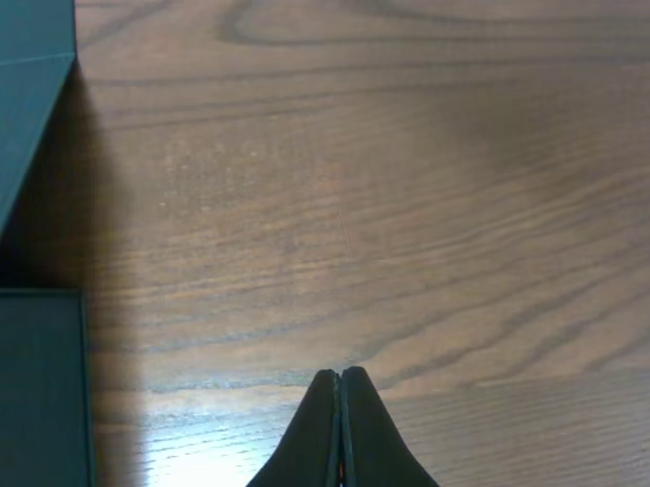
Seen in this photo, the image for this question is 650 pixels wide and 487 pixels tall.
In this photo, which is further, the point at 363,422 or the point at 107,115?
the point at 107,115

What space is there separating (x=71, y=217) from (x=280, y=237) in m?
0.14

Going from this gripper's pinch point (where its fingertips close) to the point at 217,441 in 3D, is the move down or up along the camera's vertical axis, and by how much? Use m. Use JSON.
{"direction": "down", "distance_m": 0.089}

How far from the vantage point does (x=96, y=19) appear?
1.017ft

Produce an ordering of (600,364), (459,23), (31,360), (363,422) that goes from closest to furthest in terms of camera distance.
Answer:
(363,422)
(31,360)
(600,364)
(459,23)

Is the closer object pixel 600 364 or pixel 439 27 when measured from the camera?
pixel 600 364

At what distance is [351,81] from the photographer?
0.29 metres

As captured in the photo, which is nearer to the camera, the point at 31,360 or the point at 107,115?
the point at 31,360

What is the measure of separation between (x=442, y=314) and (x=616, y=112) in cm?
17.2

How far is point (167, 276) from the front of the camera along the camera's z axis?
287 mm

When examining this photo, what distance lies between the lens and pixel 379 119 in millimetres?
287

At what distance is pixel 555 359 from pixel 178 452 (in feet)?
0.79

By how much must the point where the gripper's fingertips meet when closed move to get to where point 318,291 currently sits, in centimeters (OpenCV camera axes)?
(-0.6, -0.4, 18.4)

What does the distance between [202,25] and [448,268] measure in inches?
9.25

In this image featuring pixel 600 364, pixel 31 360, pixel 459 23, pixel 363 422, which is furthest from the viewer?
pixel 459 23

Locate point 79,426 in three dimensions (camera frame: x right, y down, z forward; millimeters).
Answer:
(-149, 111, 268)

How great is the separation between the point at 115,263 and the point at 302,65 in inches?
7.11

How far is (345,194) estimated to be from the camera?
284 millimetres

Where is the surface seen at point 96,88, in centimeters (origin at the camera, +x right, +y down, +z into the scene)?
(-15.8, -10.7, 30.5)

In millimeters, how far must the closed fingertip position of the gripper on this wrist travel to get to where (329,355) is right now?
183

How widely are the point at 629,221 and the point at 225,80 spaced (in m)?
0.28

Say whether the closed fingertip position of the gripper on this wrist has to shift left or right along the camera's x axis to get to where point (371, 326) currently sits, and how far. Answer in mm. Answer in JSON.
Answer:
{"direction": "right", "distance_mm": 27}

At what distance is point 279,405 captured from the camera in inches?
10.76

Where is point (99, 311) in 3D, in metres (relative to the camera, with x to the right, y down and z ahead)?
(-0.147, 0.045, 0.288)

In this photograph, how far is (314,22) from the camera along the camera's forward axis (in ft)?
0.98

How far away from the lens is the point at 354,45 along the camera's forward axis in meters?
0.29

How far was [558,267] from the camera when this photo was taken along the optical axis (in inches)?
10.58
